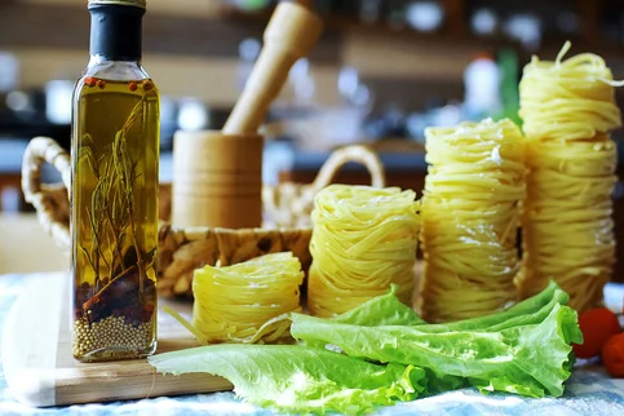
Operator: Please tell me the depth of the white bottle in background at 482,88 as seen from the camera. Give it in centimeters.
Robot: 245.3 centimeters
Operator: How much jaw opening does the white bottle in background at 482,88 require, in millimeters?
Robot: 67 millimeters
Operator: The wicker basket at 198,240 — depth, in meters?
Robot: 0.815 meters
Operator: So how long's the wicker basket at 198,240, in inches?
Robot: 9.2 inches
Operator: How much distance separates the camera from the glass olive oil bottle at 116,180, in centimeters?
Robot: 71.3 centimeters
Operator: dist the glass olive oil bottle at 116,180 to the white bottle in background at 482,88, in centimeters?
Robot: 177.7 centimeters
